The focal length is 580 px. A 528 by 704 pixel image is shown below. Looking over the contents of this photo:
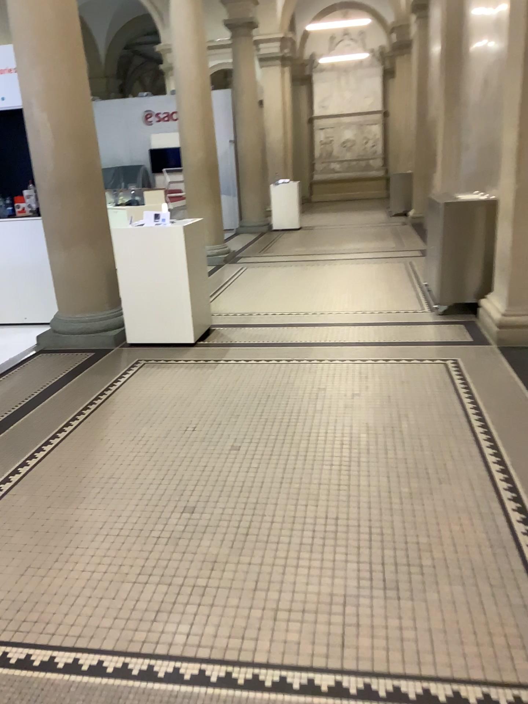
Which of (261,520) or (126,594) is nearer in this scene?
(126,594)

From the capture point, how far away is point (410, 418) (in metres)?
3.32

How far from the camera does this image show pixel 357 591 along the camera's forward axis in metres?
2.00

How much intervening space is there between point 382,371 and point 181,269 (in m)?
1.83

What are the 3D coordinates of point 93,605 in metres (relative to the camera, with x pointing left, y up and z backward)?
(0.59, -0.90, -2.02)

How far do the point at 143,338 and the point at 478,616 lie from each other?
364 cm

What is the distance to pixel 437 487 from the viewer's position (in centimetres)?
260

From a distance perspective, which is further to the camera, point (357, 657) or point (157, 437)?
point (157, 437)

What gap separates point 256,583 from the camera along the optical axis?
2.07 metres

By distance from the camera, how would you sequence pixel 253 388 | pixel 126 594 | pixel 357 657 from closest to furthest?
pixel 357 657, pixel 126 594, pixel 253 388

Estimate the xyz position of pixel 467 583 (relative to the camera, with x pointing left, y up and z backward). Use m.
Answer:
(-0.71, -0.82, -2.01)

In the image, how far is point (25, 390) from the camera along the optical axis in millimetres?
4129

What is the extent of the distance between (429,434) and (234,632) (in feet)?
5.40

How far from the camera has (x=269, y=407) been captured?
360 cm

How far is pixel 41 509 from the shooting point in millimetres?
2625

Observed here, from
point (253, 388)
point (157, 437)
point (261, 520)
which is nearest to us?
point (261, 520)

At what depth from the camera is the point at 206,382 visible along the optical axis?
13.4ft

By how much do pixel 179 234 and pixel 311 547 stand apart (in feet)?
10.1

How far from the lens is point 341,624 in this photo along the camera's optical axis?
1.86 metres

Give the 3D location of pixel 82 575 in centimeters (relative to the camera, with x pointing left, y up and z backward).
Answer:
(67, -86, -217)

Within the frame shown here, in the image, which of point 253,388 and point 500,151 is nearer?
point 253,388

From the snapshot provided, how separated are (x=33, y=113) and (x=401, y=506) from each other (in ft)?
13.2

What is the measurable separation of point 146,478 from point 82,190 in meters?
2.92
